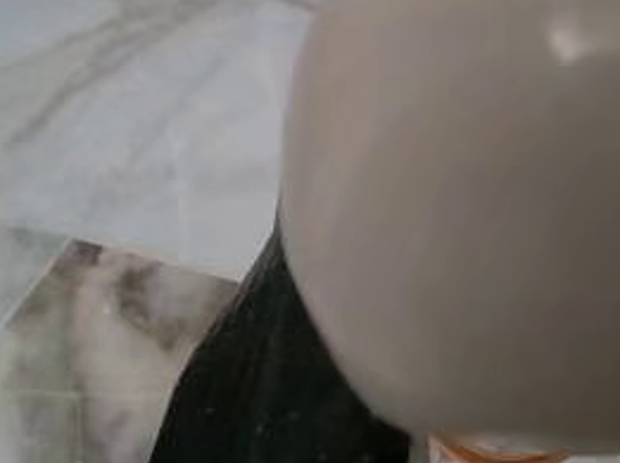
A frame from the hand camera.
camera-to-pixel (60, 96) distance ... 1.060m
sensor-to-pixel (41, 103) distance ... 1.056m
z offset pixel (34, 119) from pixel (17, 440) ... 0.187m
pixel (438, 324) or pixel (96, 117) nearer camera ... Pixel (438, 324)
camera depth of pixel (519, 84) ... 0.066m
